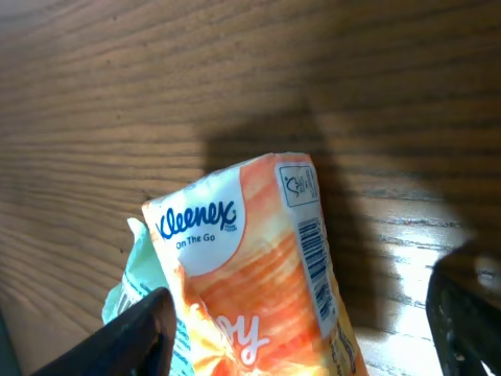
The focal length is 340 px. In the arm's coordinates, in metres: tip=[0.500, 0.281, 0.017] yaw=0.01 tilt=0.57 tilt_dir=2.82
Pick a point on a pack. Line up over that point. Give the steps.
Pack: at (316, 345)
Where the gripper would land: (291, 311)
Gap right in the image ≈ 0.013 m
Gap up in the image ≈ 0.001 m
Image right, in the arm's axes = (cos(yaw), sin(yaw)) = (cos(0.01), sin(0.01)) = (1.000, 0.010)
Image up, in the arm's axes = (-sin(yaw), cos(yaw)) = (-0.010, 1.000)
Move = gap right * image right + gap up * image up = 0.013 * (1.000, 0.010) + 0.001 * (-0.010, 1.000) = (0.013, 0.001) m
Target = tip + move = (0.500, 0.281) + (0.013, 0.001) = (0.513, 0.282) m
Length of the move = sqrt(0.013^2 + 0.001^2) = 0.013 m
Lined up before moving (within 0.02 m)? 0.013 < 0.02, so yes
